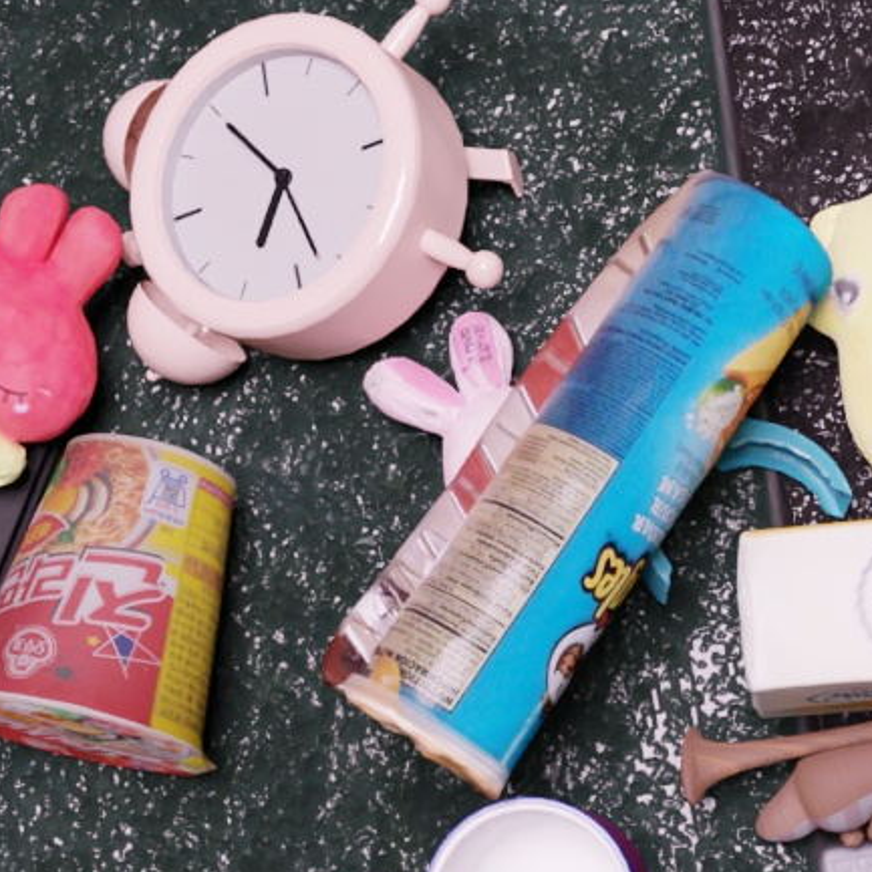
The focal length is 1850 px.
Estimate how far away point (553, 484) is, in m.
0.620
